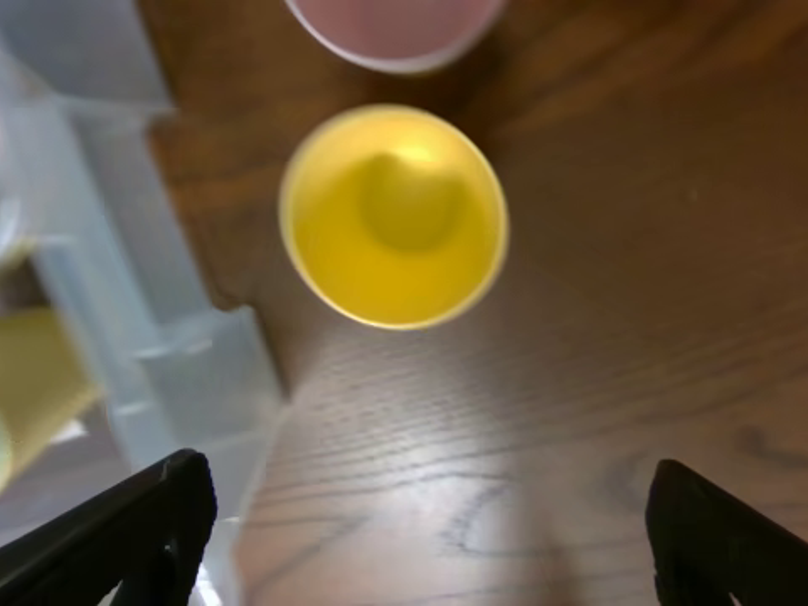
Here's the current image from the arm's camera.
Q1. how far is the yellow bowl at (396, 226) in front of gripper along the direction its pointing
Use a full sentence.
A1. The remaining forward travel before the fingers are even with the yellow bowl at (396, 226) is 182 mm.

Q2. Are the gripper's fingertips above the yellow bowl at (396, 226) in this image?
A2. Nope.

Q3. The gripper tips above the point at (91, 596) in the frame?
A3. Yep.

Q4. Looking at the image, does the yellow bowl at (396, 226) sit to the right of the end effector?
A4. nope

